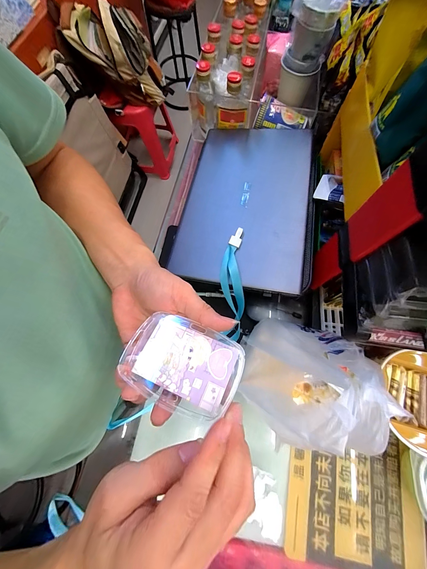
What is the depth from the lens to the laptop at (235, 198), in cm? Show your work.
Edges: (248, 129), (248, 289)
Actual size parallel to the image plane ≈ 30.2 cm
Apparent size = 289 - 129 = 160 px
Focal length ≈ 240 px
Depth = focal length · actual size / apparent size = 240 · 30.2 / 160 = 45.3 cm
